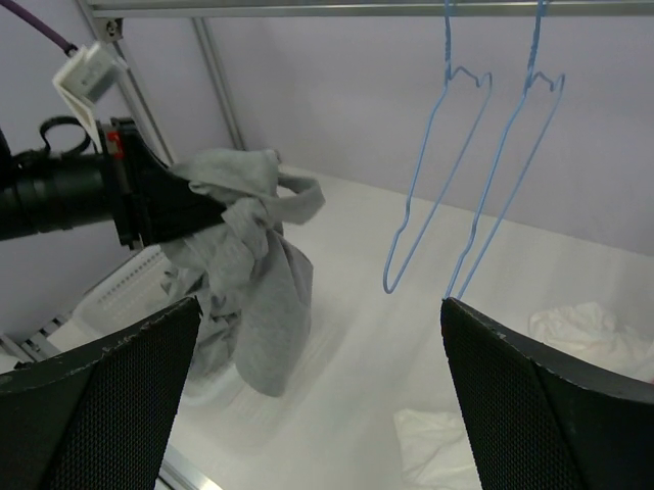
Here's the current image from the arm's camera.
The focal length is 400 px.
how far is the grey garment seen at 250,280 away from the gripper tips
Tell me briefly.
Right now, the grey garment seen at 250,280 is 24 centimetres from the gripper tips.

